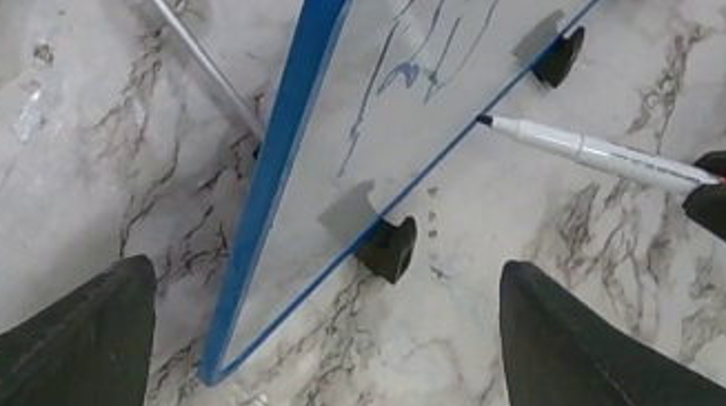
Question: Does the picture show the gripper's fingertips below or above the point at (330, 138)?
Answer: Below

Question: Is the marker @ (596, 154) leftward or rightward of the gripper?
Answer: Right

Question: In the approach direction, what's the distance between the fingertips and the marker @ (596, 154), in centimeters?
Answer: 10.2 cm

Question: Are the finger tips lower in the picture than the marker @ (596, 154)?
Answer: Yes

